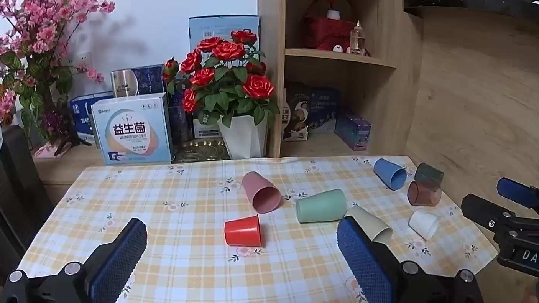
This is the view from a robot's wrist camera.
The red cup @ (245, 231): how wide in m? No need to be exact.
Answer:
0.07 m.
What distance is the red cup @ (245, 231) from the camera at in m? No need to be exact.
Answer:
0.43 m.
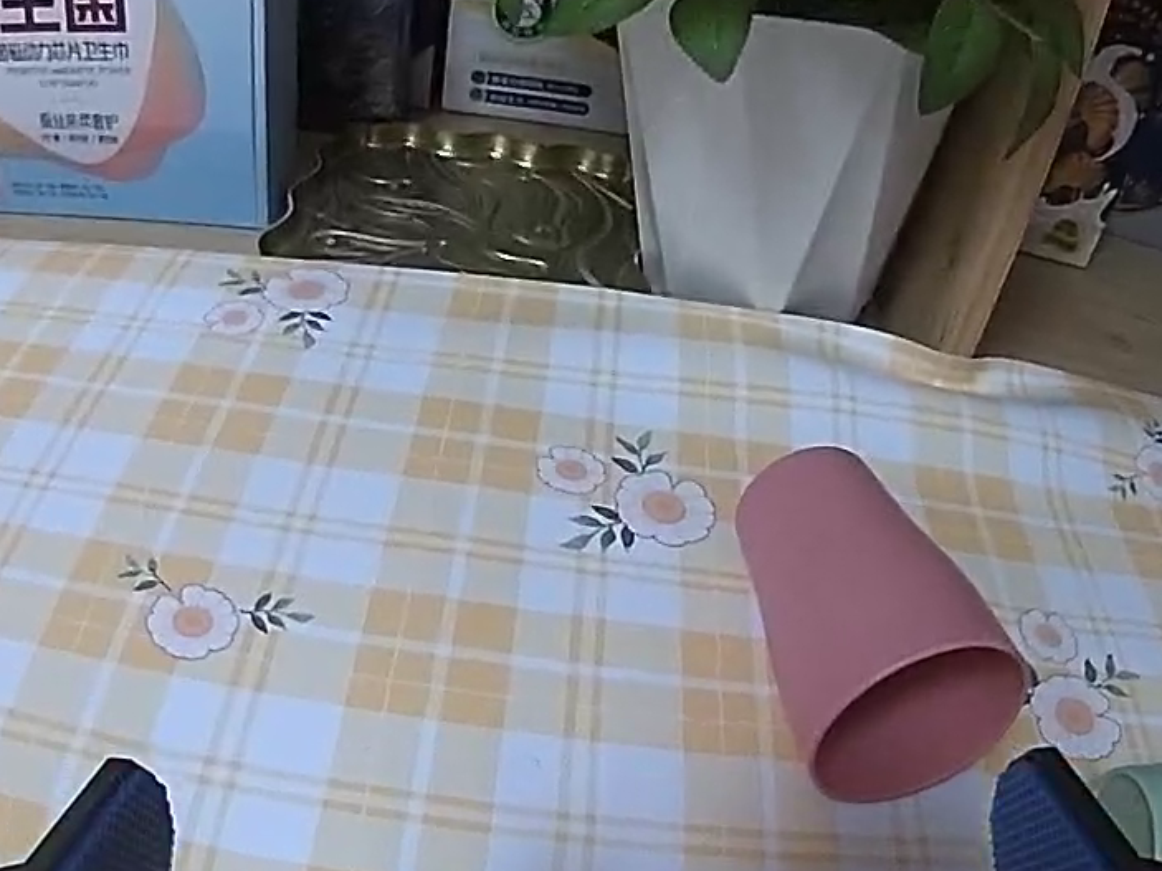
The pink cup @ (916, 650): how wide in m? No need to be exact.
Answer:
0.06 m.
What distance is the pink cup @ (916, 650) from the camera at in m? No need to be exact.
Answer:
0.26 m.
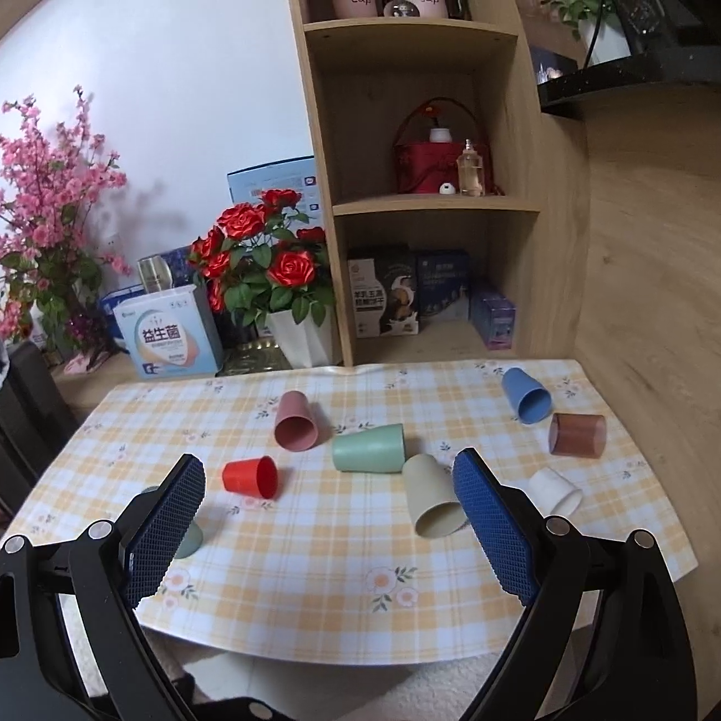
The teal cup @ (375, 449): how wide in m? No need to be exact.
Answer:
0.06 m.
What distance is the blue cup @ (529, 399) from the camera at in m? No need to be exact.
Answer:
0.54 m.
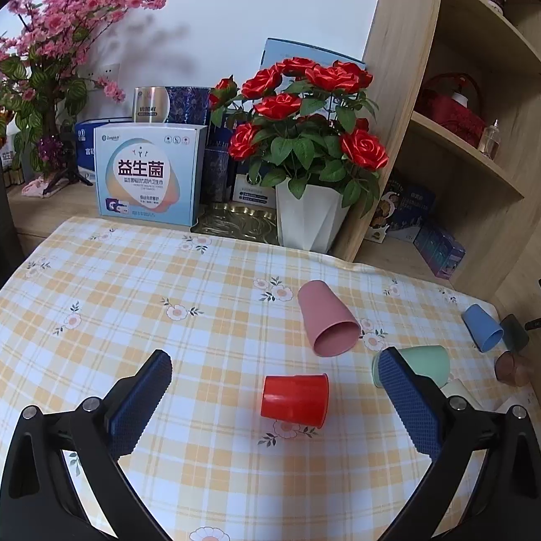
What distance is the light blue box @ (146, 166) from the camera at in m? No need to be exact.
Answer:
0.48 m.
